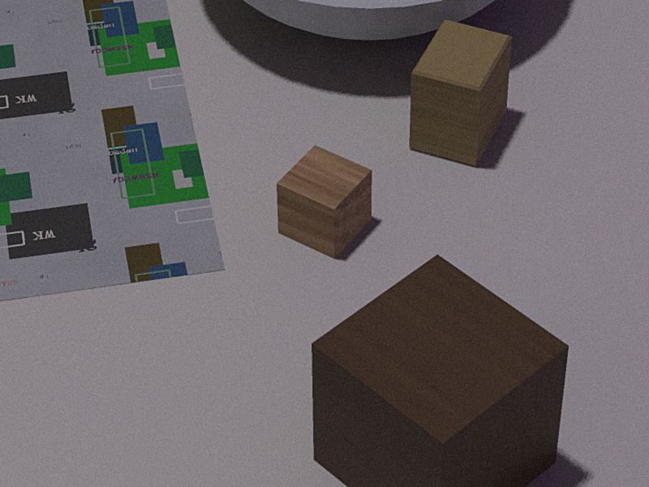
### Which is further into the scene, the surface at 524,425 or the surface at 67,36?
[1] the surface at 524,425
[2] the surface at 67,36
[2] the surface at 67,36

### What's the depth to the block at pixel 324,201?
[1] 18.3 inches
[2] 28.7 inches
[2] 28.7 inches

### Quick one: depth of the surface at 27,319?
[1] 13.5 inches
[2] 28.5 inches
[2] 28.5 inches

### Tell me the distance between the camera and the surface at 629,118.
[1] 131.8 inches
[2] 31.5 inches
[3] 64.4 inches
[2] 31.5 inches

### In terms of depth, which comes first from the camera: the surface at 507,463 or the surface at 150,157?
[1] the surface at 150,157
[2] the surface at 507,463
[2] the surface at 507,463

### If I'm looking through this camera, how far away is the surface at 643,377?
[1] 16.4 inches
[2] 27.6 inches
[2] 27.6 inches

